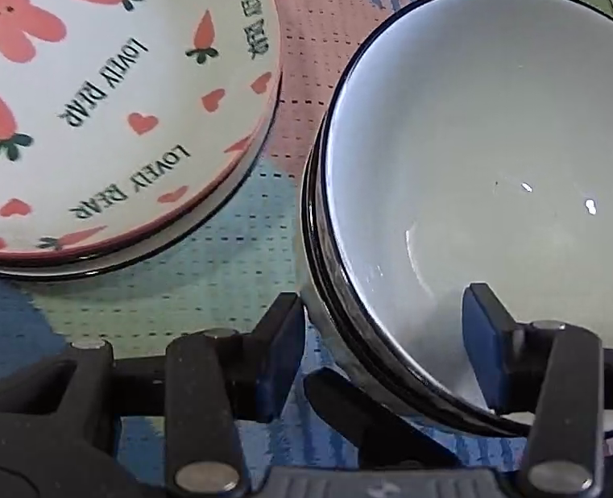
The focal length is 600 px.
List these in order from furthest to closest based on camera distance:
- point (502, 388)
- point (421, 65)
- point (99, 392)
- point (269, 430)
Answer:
point (269, 430)
point (421, 65)
point (502, 388)
point (99, 392)

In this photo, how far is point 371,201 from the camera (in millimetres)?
150

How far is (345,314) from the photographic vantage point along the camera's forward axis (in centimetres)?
13.7

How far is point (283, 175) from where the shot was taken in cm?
27.6

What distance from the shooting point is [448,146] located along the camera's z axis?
15.9 centimetres

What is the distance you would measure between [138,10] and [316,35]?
0.100 meters

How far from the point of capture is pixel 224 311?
0.806ft

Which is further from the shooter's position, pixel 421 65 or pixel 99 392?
pixel 421 65

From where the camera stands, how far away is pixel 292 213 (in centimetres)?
27.0

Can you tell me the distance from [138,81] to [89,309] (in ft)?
0.317

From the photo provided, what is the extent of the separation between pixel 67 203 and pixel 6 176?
2.9cm

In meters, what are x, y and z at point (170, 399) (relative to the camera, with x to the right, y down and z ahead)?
(-0.020, 0.022, 0.084)

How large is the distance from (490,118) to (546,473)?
118mm

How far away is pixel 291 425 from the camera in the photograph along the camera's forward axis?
0.775 feet

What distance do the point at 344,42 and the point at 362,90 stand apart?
7.37 inches

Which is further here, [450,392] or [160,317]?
[160,317]

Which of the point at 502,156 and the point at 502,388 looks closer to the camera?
the point at 502,388

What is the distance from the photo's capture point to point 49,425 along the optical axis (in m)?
0.073

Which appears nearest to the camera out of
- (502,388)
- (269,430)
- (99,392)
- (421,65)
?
(99,392)

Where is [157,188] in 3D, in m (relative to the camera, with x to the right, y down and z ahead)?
(-0.055, -0.021, 0.215)

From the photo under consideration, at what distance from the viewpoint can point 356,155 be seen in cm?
14.5

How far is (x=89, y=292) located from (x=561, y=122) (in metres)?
0.184

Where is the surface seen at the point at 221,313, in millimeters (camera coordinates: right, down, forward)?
(-35, 27, 245)
